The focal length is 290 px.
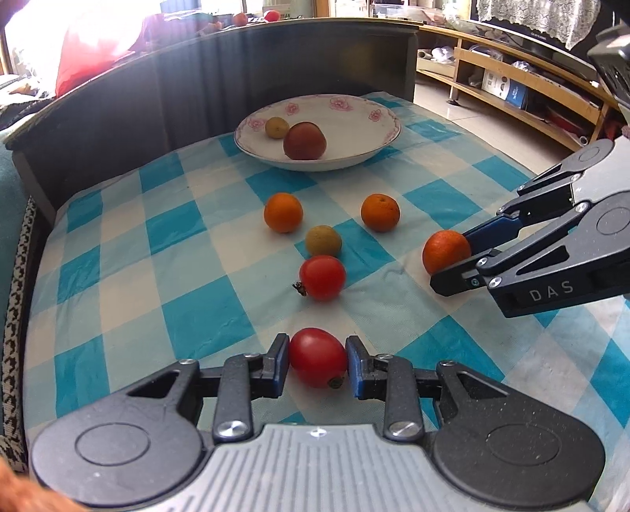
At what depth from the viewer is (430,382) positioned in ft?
0.300

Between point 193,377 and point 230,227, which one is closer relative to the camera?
point 193,377

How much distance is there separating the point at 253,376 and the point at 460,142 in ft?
1.165

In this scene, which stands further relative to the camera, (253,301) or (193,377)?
(253,301)

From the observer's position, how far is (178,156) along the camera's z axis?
0.320 m

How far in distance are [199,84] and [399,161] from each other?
257mm

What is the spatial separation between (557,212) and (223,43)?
1.214 ft

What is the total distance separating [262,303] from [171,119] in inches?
11.05

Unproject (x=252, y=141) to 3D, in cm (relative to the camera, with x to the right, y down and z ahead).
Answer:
(-7.2, -14.8, 30.2)

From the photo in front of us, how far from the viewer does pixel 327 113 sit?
0.341 m

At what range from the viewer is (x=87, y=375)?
151mm

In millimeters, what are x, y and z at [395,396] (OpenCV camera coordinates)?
(23, 35, 77)

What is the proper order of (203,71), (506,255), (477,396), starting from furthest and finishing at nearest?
(203,71) → (506,255) → (477,396)

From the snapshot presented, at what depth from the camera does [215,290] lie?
19.9cm

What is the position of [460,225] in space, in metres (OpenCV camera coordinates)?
(0.121, -0.039, 0.223)

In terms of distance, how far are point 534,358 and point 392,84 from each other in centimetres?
47.8

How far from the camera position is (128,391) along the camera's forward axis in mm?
69

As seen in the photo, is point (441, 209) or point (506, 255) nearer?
point (506, 255)

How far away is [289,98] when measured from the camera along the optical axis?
363mm

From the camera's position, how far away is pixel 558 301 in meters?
0.089

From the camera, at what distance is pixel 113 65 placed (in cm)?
31.0

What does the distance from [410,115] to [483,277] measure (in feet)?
1.077

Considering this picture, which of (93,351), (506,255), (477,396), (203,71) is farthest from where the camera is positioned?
(203,71)
